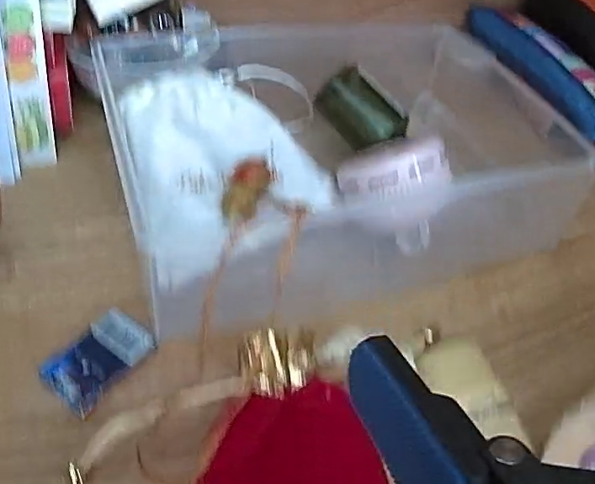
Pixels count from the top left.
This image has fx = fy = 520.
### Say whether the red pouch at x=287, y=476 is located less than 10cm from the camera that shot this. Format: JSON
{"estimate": false}

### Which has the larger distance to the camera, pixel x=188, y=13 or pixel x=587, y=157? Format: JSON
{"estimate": "pixel x=188, y=13"}

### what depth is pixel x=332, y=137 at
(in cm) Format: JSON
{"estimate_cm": 34}

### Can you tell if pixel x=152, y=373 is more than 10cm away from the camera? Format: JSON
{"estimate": true}

